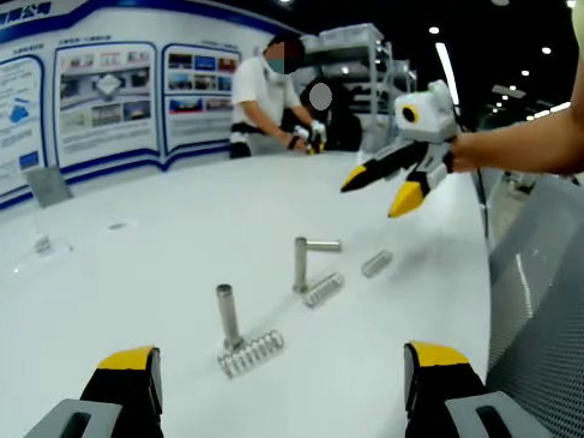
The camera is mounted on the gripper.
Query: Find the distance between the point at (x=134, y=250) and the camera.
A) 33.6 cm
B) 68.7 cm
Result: A
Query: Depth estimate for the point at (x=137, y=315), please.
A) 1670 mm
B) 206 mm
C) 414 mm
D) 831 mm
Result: B
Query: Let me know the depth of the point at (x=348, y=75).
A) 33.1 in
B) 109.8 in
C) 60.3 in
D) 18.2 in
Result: B
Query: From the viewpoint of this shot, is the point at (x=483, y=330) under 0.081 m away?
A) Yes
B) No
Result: B
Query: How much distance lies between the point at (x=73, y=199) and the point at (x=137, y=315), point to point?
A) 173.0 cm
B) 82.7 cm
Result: B
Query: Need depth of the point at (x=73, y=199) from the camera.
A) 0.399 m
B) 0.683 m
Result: B
